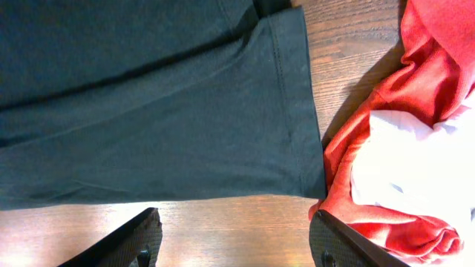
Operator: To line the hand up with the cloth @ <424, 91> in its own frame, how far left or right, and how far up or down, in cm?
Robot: 13.6 to the right, then 2.7 up
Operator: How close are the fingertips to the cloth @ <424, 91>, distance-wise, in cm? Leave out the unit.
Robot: 16.9
